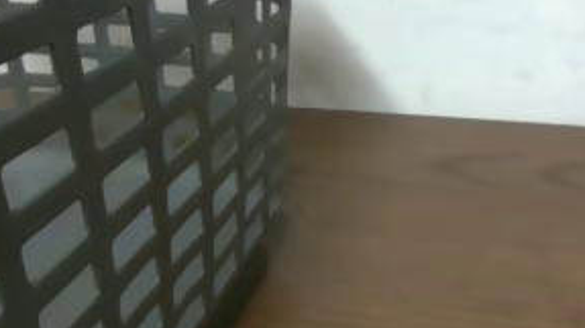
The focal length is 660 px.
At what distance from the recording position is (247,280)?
1.247ft

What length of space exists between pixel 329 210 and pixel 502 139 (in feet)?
0.606

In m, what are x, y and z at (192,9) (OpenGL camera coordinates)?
(-0.034, 0.054, -0.248)

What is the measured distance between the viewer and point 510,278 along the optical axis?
0.388 meters

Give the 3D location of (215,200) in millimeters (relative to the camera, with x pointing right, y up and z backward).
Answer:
(-33, -17, -305)

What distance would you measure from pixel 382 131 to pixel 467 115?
0.261 ft

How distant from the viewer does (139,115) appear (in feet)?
0.756

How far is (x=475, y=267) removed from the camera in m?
0.400

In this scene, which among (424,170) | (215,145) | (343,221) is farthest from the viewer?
(424,170)

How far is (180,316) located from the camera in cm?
28.8

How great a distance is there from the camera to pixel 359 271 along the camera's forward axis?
408 mm

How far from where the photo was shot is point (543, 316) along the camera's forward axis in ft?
1.166

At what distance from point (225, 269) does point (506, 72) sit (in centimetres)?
33.5

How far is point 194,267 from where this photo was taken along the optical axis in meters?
0.296

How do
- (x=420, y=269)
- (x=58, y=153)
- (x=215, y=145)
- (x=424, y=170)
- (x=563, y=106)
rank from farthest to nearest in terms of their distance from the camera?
(x=563, y=106), (x=424, y=170), (x=420, y=269), (x=215, y=145), (x=58, y=153)

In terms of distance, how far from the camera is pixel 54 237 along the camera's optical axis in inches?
7.82

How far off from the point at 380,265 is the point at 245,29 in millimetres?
182

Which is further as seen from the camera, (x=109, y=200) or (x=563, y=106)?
(x=563, y=106)

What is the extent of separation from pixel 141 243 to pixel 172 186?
0.026 meters

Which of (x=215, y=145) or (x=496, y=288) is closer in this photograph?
(x=215, y=145)

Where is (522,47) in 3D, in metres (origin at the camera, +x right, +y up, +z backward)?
(0.194, 0.099, -0.543)

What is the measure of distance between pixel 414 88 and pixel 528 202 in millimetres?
168

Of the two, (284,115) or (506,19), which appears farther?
(506,19)
